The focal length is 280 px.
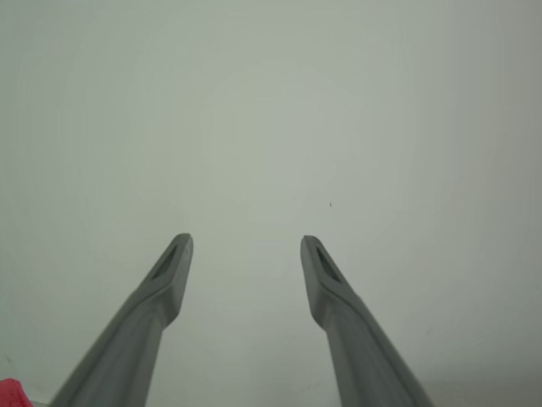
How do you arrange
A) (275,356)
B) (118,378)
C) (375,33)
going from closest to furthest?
(118,378) < (375,33) < (275,356)

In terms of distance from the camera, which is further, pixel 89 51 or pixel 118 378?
pixel 89 51

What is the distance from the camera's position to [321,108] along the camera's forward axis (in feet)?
1.673

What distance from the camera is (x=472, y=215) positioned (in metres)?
0.494

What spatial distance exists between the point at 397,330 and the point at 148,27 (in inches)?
29.73

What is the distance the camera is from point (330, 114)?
50.9 centimetres

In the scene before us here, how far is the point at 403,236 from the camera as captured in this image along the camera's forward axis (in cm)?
51.2

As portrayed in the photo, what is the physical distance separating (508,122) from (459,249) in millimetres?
221

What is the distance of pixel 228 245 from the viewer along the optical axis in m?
0.556

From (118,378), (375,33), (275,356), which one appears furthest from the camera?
(275,356)

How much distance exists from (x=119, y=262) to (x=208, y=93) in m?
0.411

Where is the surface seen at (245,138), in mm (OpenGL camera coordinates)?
(-51, 122, -532)

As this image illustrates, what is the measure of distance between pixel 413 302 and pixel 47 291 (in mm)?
831

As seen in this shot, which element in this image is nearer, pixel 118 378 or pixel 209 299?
pixel 118 378

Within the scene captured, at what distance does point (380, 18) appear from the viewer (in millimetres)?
483

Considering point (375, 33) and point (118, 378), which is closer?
point (118, 378)

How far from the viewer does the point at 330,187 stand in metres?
0.521

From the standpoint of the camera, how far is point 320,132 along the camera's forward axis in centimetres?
51.4

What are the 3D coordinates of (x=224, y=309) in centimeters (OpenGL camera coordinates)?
(-10.1, -22.7, -57.0)

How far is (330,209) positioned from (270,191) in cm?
11.8

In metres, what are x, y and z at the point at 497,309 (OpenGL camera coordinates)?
(0.411, -0.192, -0.503)

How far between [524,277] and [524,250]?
0.050 metres

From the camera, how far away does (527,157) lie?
474 millimetres
